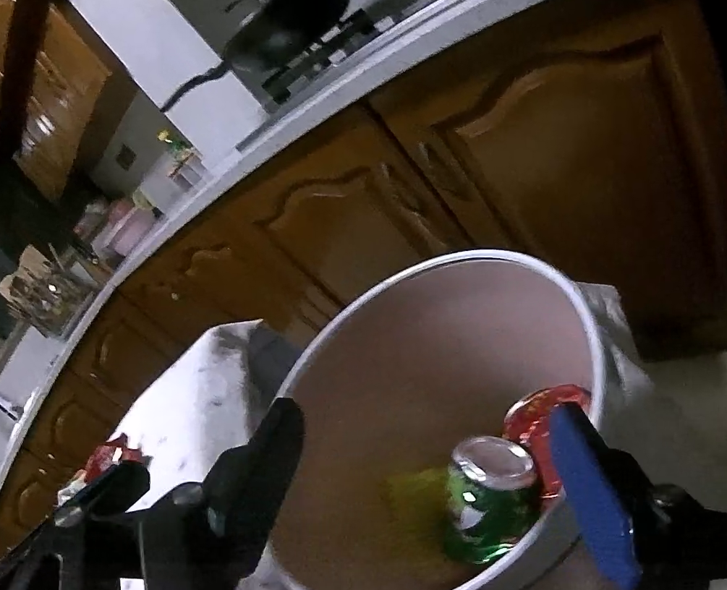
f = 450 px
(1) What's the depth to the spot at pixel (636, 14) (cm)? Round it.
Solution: 34 centimetres, roughly.
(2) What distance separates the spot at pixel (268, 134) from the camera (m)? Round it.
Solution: Approximately 0.71 metres.
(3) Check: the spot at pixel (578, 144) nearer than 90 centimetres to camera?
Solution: Yes.
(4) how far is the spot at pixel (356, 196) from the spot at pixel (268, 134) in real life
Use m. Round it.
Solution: About 0.19 metres, straight-line.
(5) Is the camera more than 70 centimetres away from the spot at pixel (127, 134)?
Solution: Yes.
